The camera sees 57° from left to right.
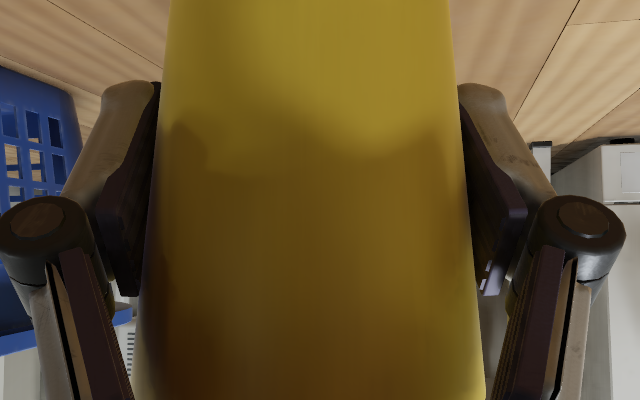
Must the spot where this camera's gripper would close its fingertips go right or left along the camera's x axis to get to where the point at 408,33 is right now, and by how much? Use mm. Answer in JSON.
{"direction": "right", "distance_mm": 18}

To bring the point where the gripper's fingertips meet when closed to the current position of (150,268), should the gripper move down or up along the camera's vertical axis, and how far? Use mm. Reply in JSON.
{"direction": "down", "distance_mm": 24}

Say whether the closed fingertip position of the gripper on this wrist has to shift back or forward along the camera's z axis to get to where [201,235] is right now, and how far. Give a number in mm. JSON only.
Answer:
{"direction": "back", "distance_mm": 37}

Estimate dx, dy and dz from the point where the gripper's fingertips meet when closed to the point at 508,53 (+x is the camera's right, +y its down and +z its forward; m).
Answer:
(0.181, -0.127, 0.420)

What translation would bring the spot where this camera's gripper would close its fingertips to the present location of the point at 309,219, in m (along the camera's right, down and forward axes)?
(0.001, 0.015, -0.041)

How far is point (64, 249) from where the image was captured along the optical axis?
0.310 ft

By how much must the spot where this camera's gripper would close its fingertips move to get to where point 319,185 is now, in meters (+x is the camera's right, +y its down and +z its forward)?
(0.003, 0.009, -0.040)

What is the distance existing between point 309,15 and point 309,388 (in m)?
0.061

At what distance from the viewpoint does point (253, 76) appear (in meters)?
0.099

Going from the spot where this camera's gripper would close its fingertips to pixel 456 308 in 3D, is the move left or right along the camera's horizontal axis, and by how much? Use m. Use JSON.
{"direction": "right", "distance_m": 0.027}

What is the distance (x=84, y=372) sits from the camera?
0.078m

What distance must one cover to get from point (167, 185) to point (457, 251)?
5.4 centimetres

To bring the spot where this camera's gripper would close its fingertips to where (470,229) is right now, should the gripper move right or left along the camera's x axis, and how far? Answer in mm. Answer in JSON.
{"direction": "right", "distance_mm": 33}

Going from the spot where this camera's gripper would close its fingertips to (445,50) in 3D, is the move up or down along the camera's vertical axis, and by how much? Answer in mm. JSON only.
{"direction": "up", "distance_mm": 17}

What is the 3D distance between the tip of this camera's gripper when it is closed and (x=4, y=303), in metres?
0.491

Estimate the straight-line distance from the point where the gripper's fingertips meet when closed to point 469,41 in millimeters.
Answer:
428

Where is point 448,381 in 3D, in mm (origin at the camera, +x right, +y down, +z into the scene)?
(22, 31, 100)

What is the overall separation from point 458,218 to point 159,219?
56mm

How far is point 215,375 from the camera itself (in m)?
0.094

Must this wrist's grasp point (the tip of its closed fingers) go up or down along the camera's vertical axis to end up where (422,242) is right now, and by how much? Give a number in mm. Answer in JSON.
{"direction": "down", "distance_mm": 19}
